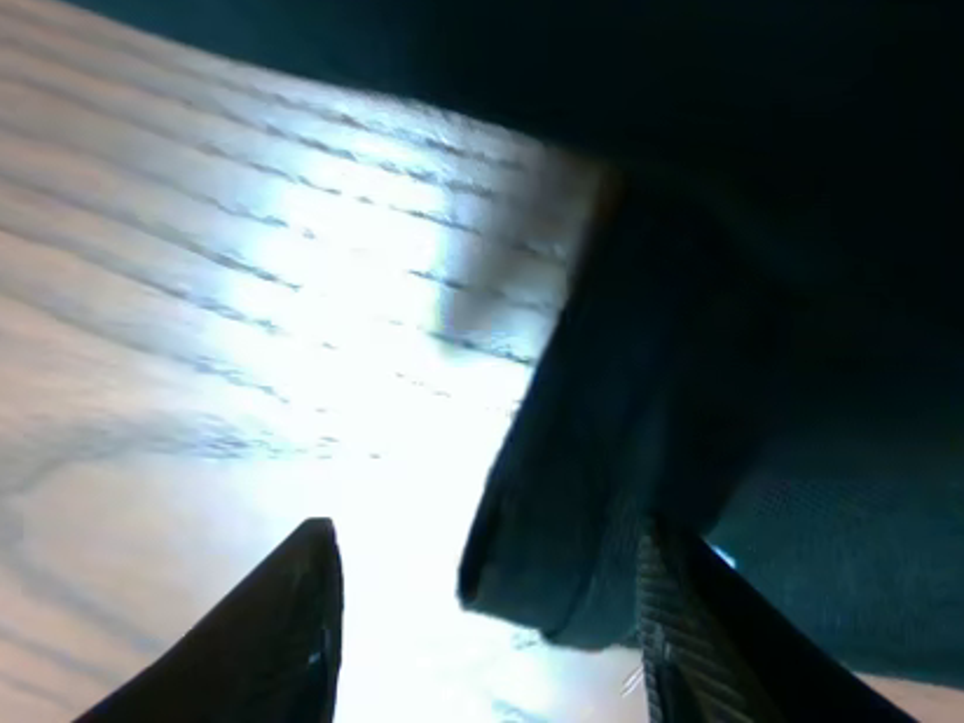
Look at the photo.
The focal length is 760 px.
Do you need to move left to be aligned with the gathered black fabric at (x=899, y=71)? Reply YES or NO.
NO
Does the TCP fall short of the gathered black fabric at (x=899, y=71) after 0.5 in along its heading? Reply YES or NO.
YES
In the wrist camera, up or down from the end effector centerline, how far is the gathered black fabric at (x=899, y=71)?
Around 2.3 in up, I think.
